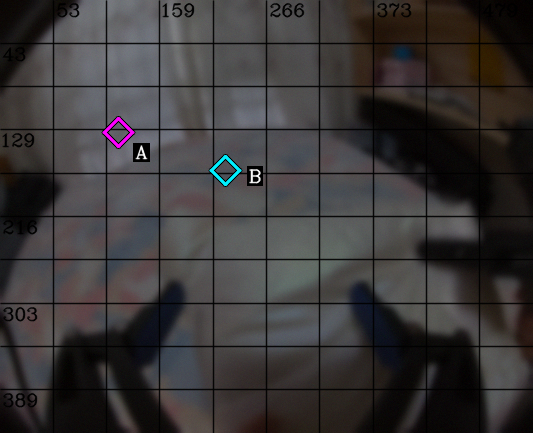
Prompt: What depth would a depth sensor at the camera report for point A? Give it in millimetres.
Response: 852 mm

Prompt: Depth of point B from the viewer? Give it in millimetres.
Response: 598 mm

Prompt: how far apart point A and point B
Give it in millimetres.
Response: 840 mm

